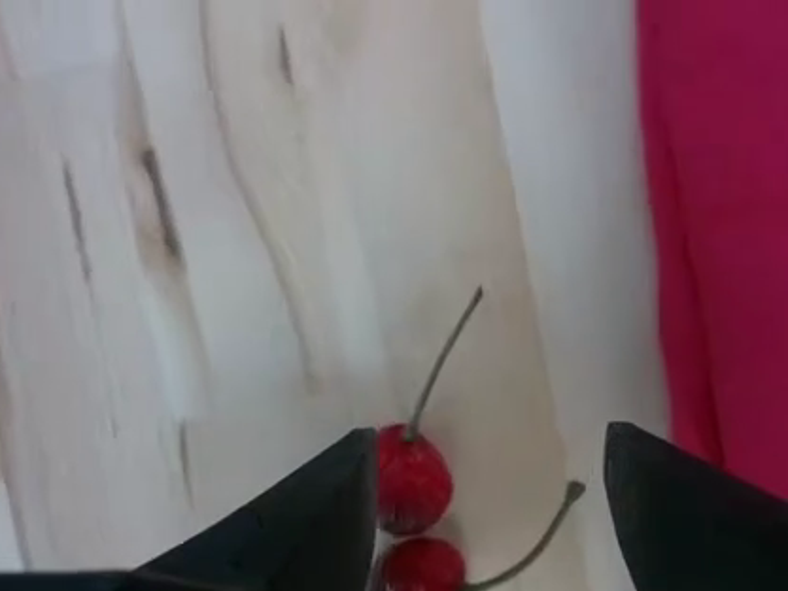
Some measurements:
lateral/vertical alignment correction for the small dark red cherry at pixel (x=414, y=472)
left by 1.3 centimeters and down by 1.0 centimeters
How far am I from the stem at pixel (x=418, y=408), measured at the fingertips?
2.9 centimeters
How far in the gripper's pointing direction does the small dark red cherry at pixel (x=414, y=472) lie beyond the fingertips?
0.9 centimeters
